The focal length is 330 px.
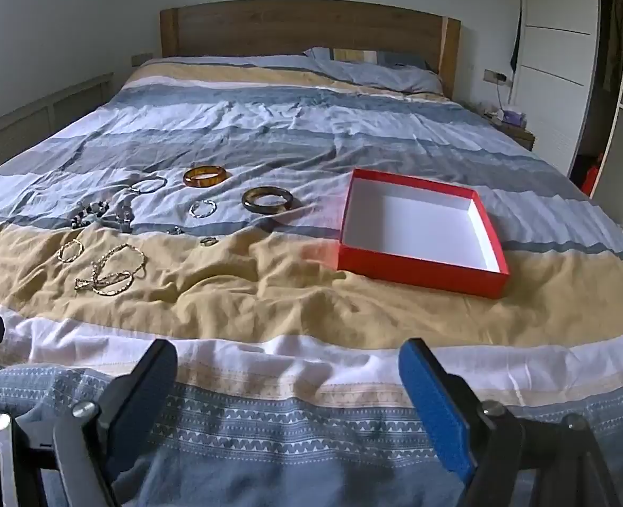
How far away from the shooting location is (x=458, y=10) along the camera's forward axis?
1485 mm

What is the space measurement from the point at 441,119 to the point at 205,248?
1.018m

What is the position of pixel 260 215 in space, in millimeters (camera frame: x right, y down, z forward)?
(-70, -52, 439)

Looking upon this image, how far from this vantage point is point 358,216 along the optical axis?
1.513ft

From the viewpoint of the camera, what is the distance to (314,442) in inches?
7.97

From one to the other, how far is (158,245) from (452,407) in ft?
1.225

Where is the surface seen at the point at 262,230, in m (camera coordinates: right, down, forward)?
(-0.061, -0.028, 0.408)

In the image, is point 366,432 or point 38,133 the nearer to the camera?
point 366,432

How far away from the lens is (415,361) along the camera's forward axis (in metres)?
0.105

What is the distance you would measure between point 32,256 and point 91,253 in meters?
0.108

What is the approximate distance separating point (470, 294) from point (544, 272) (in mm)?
153

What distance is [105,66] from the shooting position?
5.402ft

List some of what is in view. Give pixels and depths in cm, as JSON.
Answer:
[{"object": "bed", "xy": [293, 320], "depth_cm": 28.8}]

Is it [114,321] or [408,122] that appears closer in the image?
[114,321]

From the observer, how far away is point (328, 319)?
298mm

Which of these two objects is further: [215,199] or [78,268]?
[215,199]

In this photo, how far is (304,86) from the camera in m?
1.330

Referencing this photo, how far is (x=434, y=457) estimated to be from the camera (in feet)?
0.651
